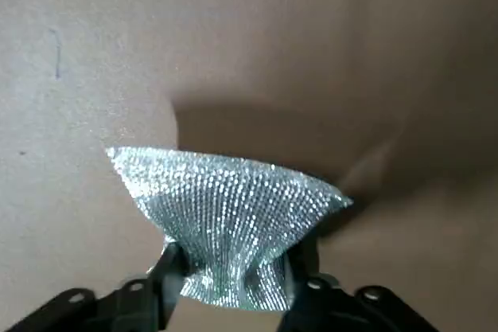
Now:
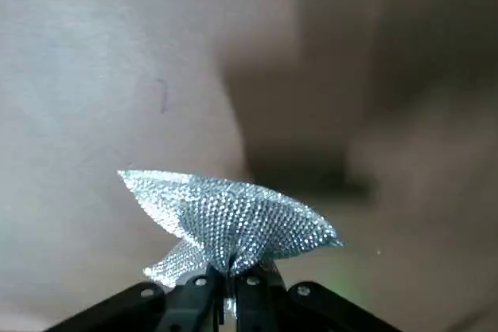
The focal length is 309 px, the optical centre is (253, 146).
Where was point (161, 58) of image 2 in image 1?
[39, 2]
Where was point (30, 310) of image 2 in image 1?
out of view
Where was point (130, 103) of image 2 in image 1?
[5, 68]
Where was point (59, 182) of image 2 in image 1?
out of view
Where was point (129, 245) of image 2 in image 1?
[14, 293]
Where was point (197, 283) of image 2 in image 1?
on the gripper
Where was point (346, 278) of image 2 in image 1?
out of view
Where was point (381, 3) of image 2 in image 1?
out of view
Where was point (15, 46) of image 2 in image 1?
out of view
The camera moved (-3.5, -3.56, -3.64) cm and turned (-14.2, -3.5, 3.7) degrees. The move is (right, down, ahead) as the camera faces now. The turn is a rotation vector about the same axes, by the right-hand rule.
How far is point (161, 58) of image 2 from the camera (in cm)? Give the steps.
Same point in image 1: (39, 2)
Lens distortion: small
Without the rotation = (39, 2) rotated by (14.2, 3.5, -3.7) degrees = (23, -80)
Shift in x = 23 - 161 = -138 px
Pixels from centre = 23 - 253 = -230 px
Depth = (focal length * move right - pixels from centre * move ahead) / shift = (309 * (-3.5) - (-230) * (-3.64)) / (-138) = (-1081.5 - 837.2) / (-138) = -1918.7 / (-138) = 13.9 cm
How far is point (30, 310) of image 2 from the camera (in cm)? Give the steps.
Same point in image 1: out of view, so can't triangulate
Estimated depth: about 50.2 cm
